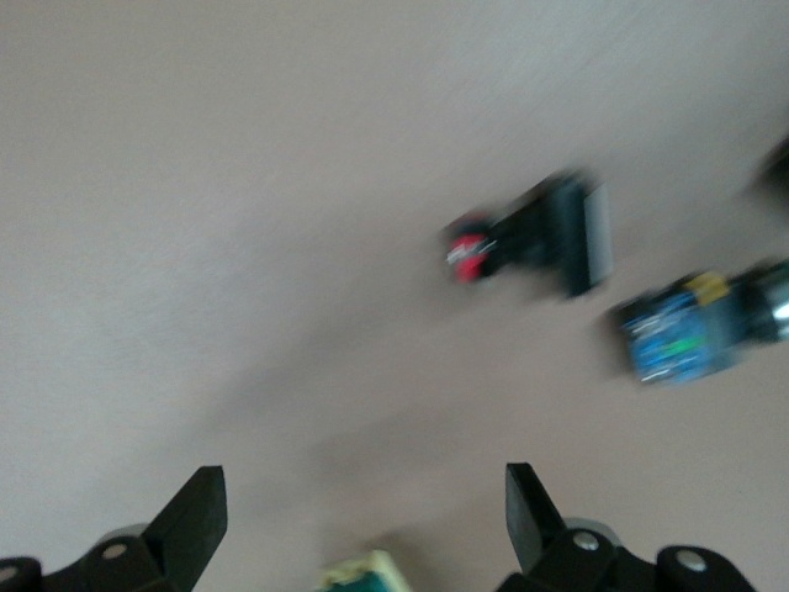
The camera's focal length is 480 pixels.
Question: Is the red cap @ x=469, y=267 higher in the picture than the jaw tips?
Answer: yes

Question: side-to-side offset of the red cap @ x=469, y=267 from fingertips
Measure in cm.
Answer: 4.4 to the right

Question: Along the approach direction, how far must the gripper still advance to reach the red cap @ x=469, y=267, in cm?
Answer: 6.2

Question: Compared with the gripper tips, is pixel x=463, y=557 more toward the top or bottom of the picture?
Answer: bottom

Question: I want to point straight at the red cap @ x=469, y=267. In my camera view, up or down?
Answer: up

